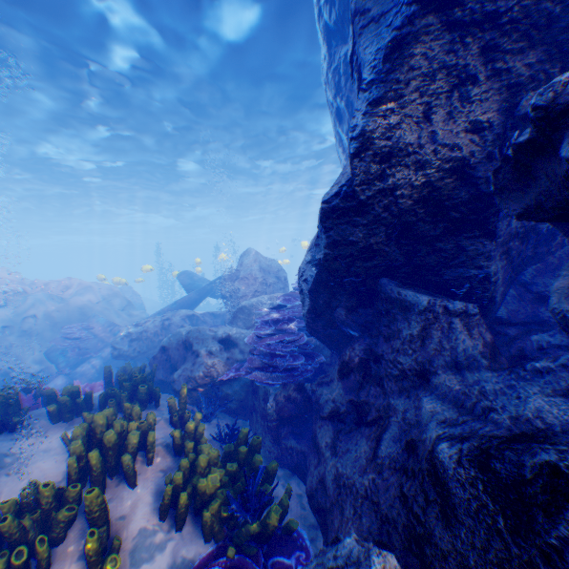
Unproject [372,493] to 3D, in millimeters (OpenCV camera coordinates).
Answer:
(869, 2063, 3033)

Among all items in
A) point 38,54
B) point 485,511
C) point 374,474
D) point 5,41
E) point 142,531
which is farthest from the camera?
point 38,54

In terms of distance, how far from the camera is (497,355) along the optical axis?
340cm

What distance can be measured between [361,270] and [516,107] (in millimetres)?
2245

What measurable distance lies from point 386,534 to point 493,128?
157 inches

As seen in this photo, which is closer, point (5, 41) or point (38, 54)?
point (5, 41)

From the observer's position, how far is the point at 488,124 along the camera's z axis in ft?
10.3

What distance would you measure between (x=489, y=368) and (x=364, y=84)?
3247 millimetres

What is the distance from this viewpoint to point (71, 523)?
10.5 ft

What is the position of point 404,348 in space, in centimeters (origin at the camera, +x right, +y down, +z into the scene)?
(146, 79, 376)

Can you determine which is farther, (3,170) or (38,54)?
(3,170)

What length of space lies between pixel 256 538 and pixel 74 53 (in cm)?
1598

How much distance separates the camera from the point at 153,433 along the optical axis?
4.25 m

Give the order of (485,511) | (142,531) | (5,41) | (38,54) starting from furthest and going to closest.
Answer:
(38,54), (5,41), (142,531), (485,511)

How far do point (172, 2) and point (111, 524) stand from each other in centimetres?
1322

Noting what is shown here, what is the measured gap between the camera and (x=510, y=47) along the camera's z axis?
289 centimetres

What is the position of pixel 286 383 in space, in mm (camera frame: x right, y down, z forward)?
(36, 1803, 5570)

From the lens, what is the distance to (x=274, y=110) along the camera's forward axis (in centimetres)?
1644

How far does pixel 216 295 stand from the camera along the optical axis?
1749 centimetres

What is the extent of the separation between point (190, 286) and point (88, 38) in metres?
11.1

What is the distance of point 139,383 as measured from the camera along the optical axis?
5900 millimetres

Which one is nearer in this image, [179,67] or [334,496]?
[334,496]

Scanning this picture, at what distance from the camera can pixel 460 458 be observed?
2.23 meters
